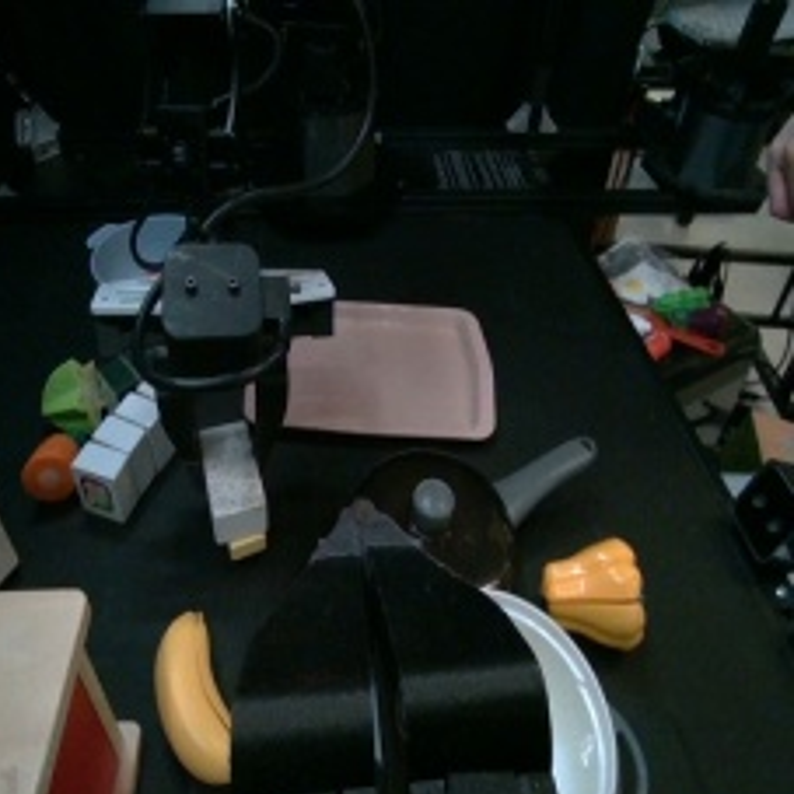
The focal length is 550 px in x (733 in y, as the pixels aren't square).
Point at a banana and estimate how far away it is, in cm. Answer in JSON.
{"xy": [187, 687], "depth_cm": 30.2}
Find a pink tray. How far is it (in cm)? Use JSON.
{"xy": [386, 369], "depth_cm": 50.2}
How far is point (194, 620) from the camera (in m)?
0.329
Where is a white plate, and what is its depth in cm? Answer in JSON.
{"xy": [582, 718], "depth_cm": 27.5}
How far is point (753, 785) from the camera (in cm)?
30.9
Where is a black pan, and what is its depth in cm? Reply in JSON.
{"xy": [449, 526], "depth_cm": 35.3}
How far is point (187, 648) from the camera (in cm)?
31.5
